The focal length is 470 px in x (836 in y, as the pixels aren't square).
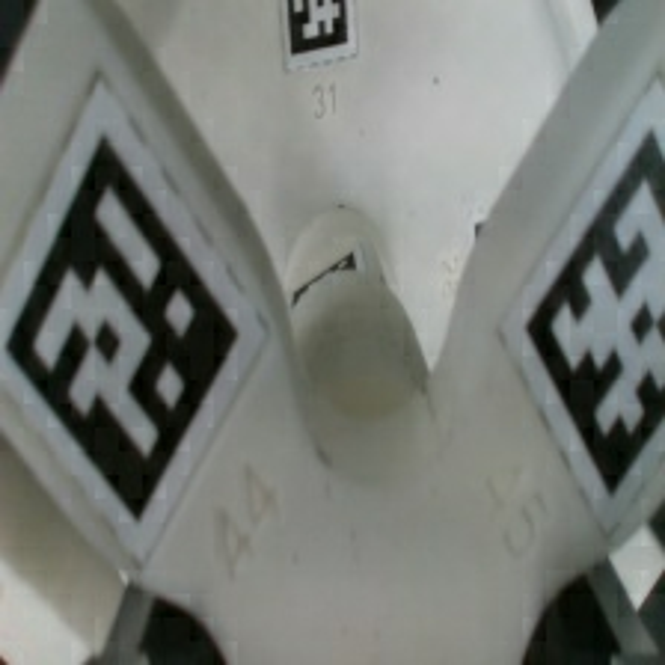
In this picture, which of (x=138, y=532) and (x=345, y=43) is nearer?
(x=138, y=532)

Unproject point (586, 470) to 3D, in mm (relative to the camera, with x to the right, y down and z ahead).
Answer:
(34, 11, 65)

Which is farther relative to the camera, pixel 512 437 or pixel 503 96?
pixel 503 96

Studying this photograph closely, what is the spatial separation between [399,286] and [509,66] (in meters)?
0.059

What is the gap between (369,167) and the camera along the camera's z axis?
17.4cm

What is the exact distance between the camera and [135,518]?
63mm

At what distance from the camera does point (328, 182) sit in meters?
0.174

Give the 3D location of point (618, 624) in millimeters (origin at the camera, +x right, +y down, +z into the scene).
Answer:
(41, 24, 68)

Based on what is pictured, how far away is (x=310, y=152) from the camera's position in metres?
0.172

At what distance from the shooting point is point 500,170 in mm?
177

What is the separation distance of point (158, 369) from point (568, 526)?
0.188 ft

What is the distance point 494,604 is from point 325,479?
0.028 meters

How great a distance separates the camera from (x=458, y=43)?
16.8 centimetres

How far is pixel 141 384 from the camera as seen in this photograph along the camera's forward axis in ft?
0.193

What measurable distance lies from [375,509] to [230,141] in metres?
0.125

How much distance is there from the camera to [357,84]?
0.169 m

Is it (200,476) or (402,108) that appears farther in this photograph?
(402,108)

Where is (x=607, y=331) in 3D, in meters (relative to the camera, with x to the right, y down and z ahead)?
(0.035, 0.000, 0.061)

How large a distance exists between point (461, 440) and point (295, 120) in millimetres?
122

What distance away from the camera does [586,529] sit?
0.067 metres

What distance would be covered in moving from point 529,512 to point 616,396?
1.4cm
